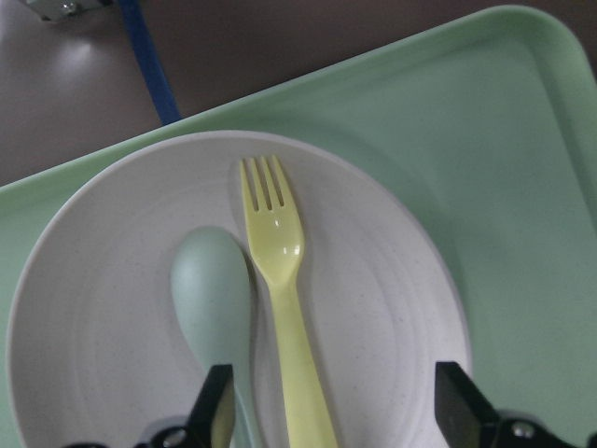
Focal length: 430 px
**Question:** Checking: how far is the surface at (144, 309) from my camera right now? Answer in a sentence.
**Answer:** The distance between the lens and the surface at (144, 309) is 20.9 cm.

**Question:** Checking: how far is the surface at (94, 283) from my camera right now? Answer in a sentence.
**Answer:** The distance between the lens and the surface at (94, 283) is 20.4 cm.

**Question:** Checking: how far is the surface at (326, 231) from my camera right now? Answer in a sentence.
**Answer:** The distance between the lens and the surface at (326, 231) is 20.3 cm.

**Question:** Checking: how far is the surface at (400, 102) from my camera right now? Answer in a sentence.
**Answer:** The distance between the lens and the surface at (400, 102) is 20.5 cm.

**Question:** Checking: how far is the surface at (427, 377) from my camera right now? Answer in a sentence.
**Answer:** The distance between the lens and the surface at (427, 377) is 19.4 cm.

